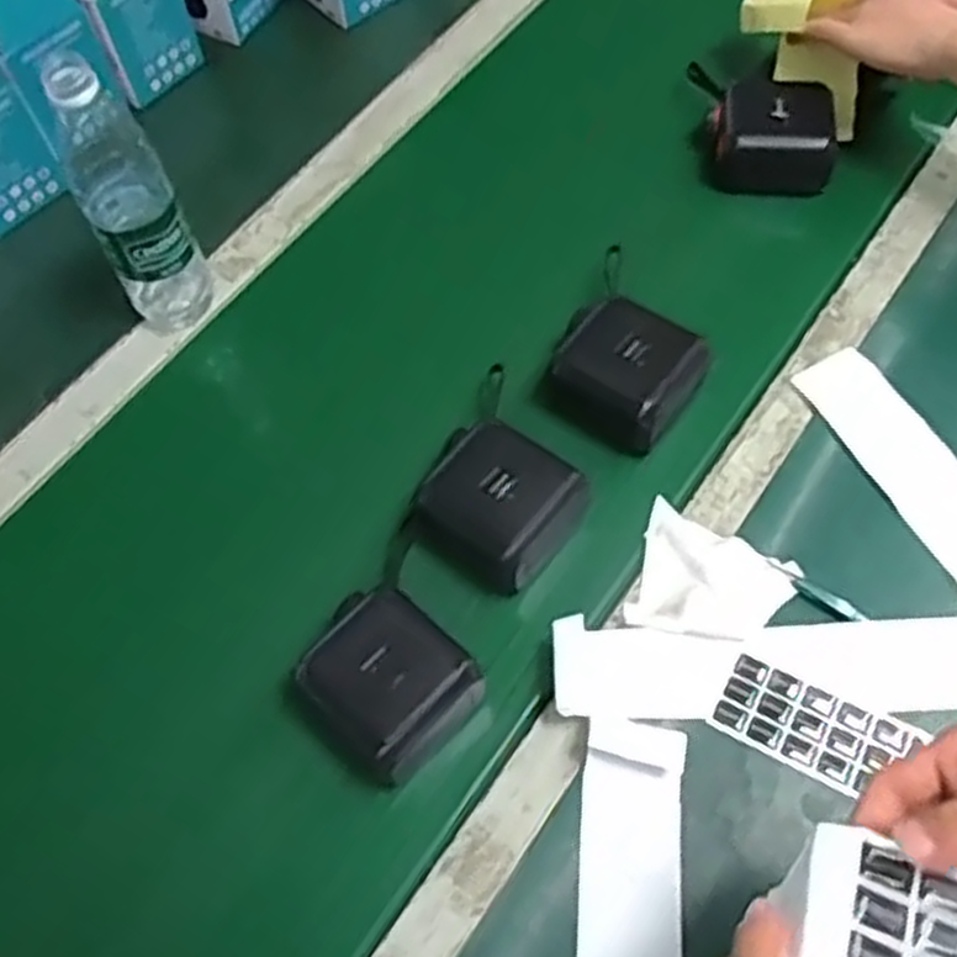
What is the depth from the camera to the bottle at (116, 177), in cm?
70.7
